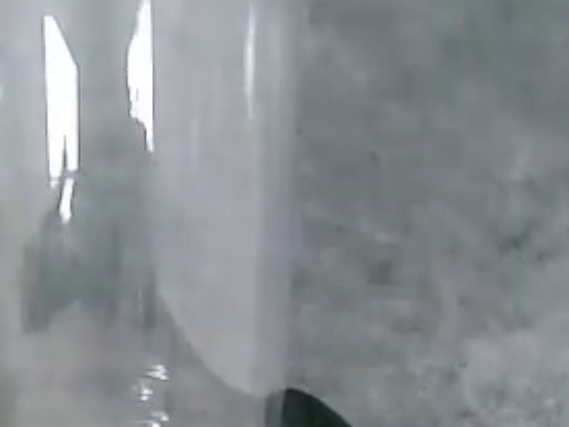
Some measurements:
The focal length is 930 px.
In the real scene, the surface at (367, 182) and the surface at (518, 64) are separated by 0.03 metres, point to point.
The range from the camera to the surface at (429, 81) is 0.15 metres.
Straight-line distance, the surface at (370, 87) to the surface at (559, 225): 0.04 metres.
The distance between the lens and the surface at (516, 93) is 0.16 metres.
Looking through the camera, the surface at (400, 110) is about 0.15 metres away.
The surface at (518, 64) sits 0.16 metres from the camera.
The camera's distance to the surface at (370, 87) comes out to 0.15 metres.
